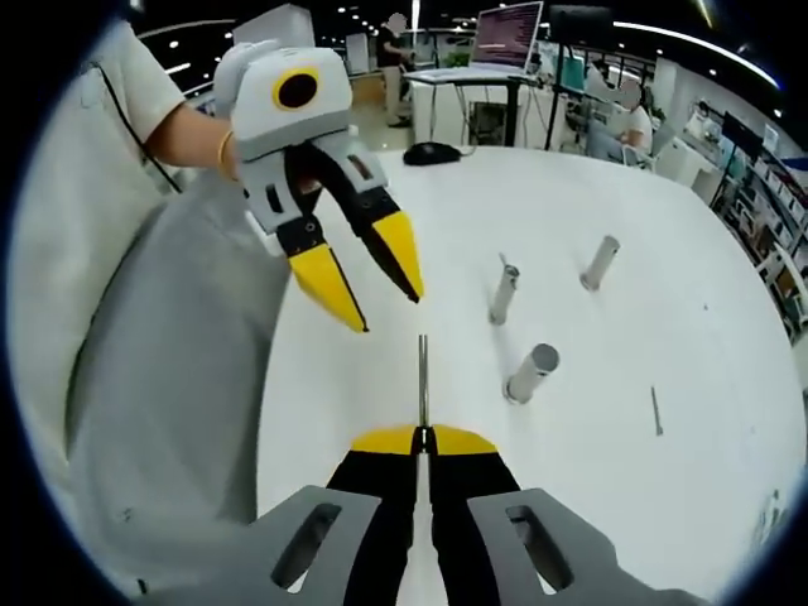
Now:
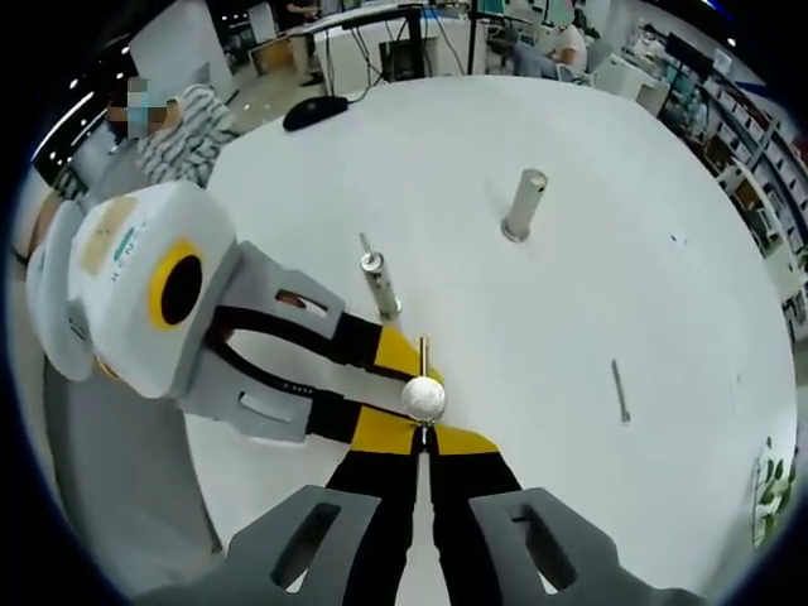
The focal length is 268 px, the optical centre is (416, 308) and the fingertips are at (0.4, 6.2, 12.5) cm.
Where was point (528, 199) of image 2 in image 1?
[605, 258]
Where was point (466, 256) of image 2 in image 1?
[554, 294]
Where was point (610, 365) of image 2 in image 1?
[649, 390]
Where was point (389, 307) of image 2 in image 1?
[502, 313]
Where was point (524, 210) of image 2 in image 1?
[600, 266]
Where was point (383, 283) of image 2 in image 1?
[514, 288]
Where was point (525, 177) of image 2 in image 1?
[605, 241]
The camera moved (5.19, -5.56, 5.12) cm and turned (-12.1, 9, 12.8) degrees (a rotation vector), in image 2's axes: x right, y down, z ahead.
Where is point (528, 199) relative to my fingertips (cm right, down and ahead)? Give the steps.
Match in image 1: (605, 258)
Lens distortion: too large to triangulate
Depth ≈ 17.3 cm
Right of the camera ≈ 8.2 cm
Down from the camera ≈ -8.0 cm
From the fingertips = (right, down, depth) - fingertips = (8.2, -8.0, 17.3) - (0.4, 6.2, 12.5) = (7.8, -14.2, 4.8) cm
Between the fingers? no
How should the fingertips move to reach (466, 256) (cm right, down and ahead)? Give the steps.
Match in image 1: (554, 294)
Lens distortion: too large to triangulate
Depth ≈ 21.0 cm
Right of the camera = (x - centre x) * depth / focal length = (466 - 416) * 21.0 / 268 = 3.9 cm
Down from the camera = (y - centre y) * depth / focal length = (256 - 308) * 21.0 / 268 = -4.1 cm
From the fingertips = (right, down, depth) - fingertips = (3.9, -4.1, 21.0) - (0.4, 6.2, 12.5) = (3.5, -10.3, 8.5) cm
Between the fingers? no
